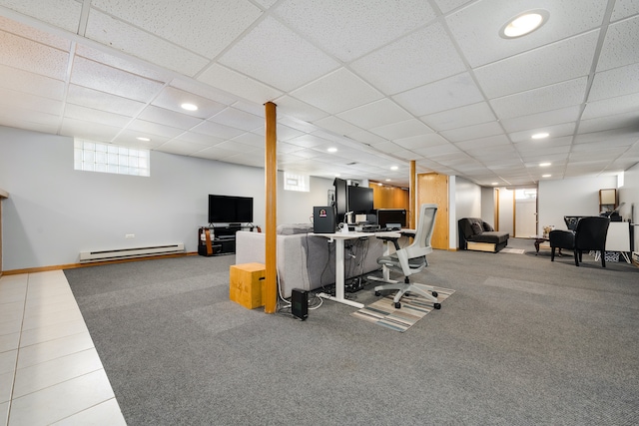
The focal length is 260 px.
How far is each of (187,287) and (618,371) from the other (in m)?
4.69

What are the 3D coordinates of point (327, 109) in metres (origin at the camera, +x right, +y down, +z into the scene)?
(0.11, -1.40, 3.47)

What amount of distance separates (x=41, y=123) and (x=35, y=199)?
1516 millimetres

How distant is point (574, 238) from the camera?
6070 mm

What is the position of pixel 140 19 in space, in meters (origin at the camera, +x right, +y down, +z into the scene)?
(-1.32, -1.42, 1.89)

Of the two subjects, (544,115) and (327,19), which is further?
(544,115)

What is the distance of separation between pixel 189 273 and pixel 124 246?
2290 millimetres

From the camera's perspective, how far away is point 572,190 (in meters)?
9.23

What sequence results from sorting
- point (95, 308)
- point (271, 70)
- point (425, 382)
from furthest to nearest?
point (95, 308), point (271, 70), point (425, 382)

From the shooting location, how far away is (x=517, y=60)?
2.30 meters

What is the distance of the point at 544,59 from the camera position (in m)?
2.27

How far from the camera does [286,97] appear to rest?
311 centimetres

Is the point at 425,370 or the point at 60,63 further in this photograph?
the point at 60,63

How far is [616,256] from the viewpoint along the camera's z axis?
21.2 ft

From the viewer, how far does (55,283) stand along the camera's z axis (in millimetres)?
4066

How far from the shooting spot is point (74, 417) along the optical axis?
1.42 meters

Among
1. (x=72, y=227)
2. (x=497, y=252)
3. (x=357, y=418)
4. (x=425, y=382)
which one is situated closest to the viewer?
(x=357, y=418)

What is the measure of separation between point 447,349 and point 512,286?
279 cm

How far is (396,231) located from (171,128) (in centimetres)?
425

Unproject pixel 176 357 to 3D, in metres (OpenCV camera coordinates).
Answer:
(-1.13, 1.14, 2.02)

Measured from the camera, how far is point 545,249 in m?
8.68

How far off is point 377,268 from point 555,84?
3.70m

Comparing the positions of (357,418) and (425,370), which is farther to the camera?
(425,370)
